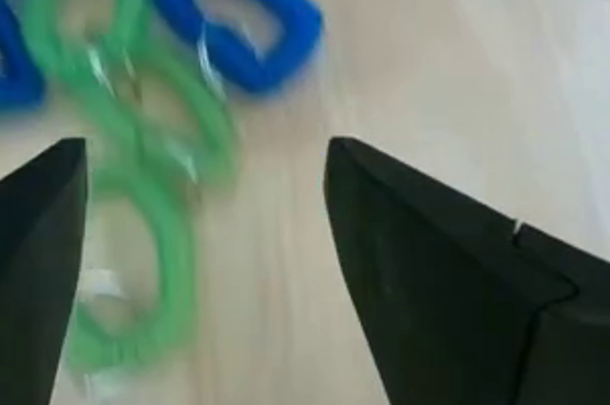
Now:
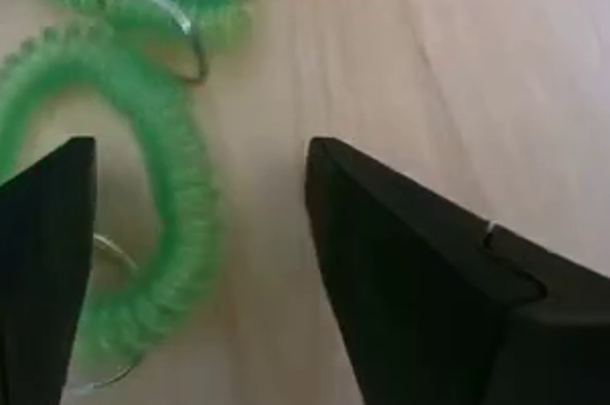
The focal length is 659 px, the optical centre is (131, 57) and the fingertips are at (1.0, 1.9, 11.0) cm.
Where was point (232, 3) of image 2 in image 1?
[224, 155]
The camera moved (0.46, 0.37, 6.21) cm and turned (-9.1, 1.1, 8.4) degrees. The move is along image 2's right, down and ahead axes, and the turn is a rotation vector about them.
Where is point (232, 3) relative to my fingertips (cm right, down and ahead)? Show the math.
Same point in image 1: (224, 155)
Lens distortion: small
Without the rotation = (224, 155) rotated by (9.1, -1.1, -8.4) degrees = (216, 36)
Disparity in y = 36 - 3 = 33 px
Pixels from centre = 36 - 57 = -21 px
Depth = (focal length * move down - pixels from centre * move ahead) / disparity = (659 * 0.37 - (-21) * 6.21) / 33 = (243.83 - (-130.41)) / 33 = 374.24 / 33 = 11.3 cm
Right of the camera = (x - centre x) * depth / focal length = (232 - 131) * 11.3 / 659 = 1.7 cm
Down from the camera = (y - centre y) * depth / focal length = (3 - 57) * 11.3 / 659 = -0.9 cm
Offset = (right, down, depth) - fingertips = (1.7, -0.9, 11.3) - (1.0, 1.9, 11.0) = (0.7, -2.8, 0.3) cm
Between the fingers? no
